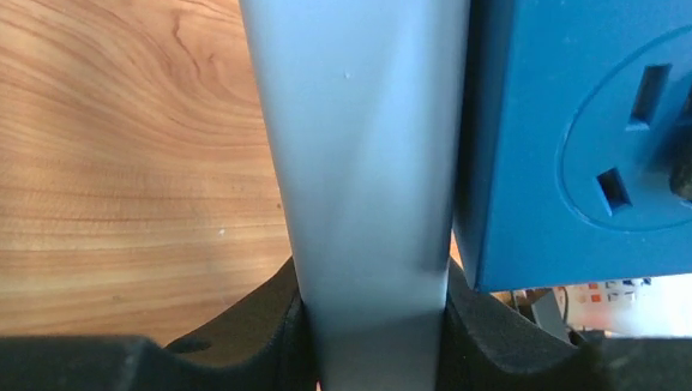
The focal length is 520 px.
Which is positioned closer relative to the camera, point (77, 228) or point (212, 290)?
point (77, 228)

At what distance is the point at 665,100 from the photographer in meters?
0.059

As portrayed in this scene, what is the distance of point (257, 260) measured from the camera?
199 millimetres

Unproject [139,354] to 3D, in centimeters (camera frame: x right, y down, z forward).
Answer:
(-1.6, 1.3, 4.3)

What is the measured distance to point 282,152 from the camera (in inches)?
2.83

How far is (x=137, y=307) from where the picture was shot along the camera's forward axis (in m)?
0.159

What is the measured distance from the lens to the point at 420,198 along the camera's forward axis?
0.251ft

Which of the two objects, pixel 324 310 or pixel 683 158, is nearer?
pixel 683 158

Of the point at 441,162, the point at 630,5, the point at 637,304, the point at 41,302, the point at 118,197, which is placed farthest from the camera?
the point at 637,304

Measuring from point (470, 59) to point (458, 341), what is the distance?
0.050 metres

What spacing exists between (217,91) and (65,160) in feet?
0.213

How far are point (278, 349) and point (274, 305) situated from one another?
0.016 m

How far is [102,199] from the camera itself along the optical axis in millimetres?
157

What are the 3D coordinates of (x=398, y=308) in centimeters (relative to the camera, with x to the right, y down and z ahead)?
(1.0, 2.1, 9.4)

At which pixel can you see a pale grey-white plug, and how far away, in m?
(368, 133), 0.068 m

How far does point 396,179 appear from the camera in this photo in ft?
0.242

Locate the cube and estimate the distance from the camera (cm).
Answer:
[655, 73], 5.8 cm

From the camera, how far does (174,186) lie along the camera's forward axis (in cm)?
17.7

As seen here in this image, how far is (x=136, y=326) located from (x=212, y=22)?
117 mm
